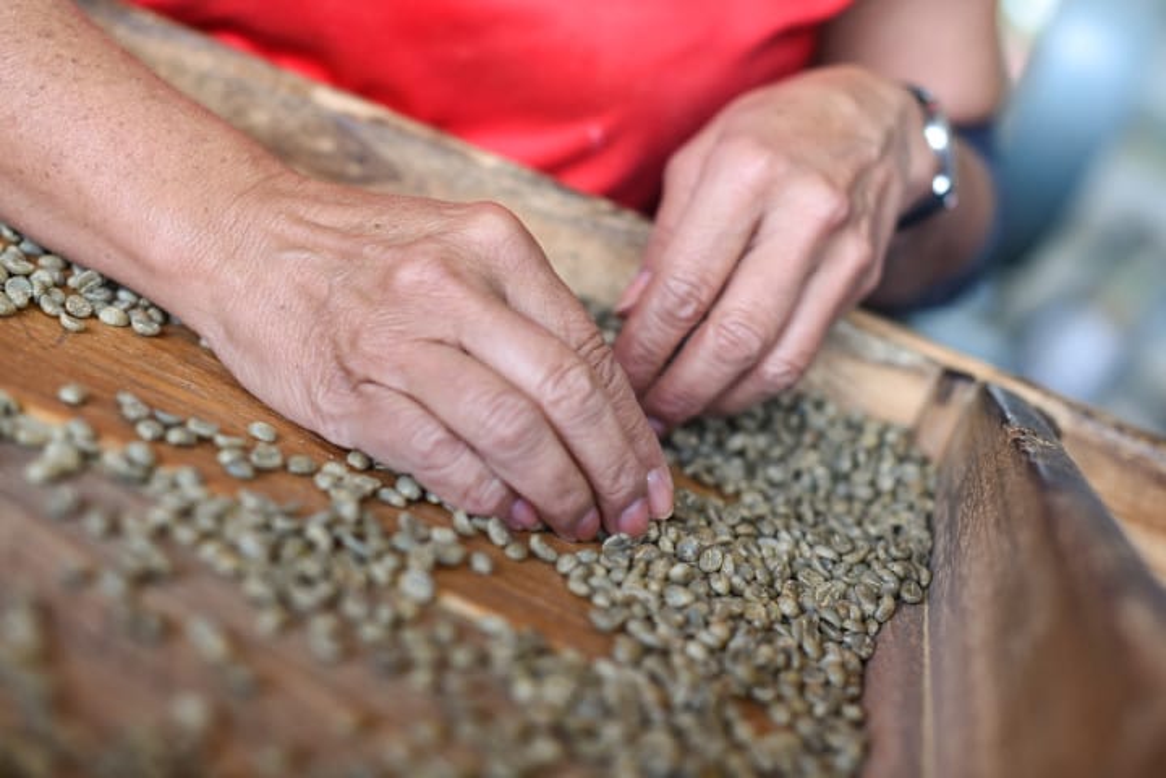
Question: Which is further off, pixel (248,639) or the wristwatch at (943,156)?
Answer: Of pixel (248,639) and the wristwatch at (943,156), the one sitting further away is the wristwatch at (943,156).

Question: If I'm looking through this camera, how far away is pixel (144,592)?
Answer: Along the camera's viewing axis, pixel (144,592) is 38.2 cm out.

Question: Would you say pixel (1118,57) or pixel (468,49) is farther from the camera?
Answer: For pixel (1118,57) versus pixel (468,49), the deeper object is pixel (1118,57).

